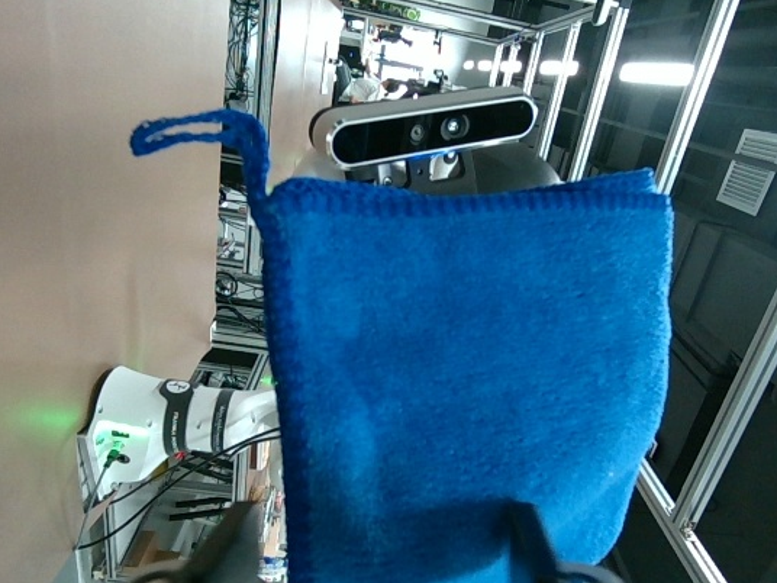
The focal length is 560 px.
end effector tip to the towel at (470, 345) distance: 7.0 cm.
